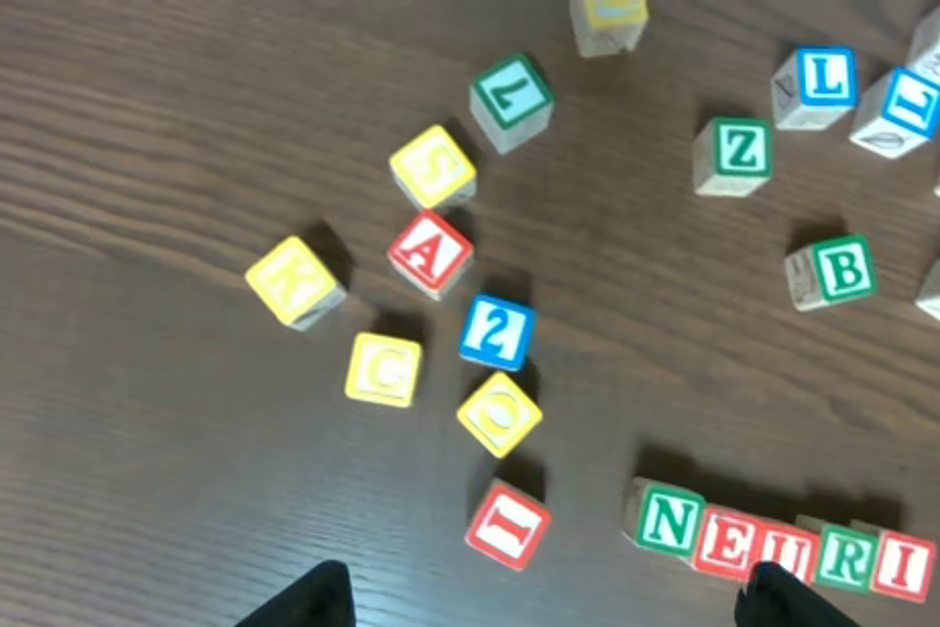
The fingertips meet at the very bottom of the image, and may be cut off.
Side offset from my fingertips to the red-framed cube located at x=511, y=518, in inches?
0.5 in to the left

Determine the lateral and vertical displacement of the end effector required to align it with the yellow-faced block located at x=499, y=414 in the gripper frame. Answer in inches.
0.8 in to the left, then 3.2 in down

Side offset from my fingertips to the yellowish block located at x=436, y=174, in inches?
1.9 in to the left

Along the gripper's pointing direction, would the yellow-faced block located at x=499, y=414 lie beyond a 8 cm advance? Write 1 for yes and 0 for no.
1

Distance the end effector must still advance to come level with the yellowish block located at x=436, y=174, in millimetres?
approximately 247 mm

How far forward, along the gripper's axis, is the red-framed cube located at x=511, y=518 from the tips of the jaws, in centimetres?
approximately 17.2 cm

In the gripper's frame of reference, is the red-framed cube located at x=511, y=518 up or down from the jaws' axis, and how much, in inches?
4.9 in down

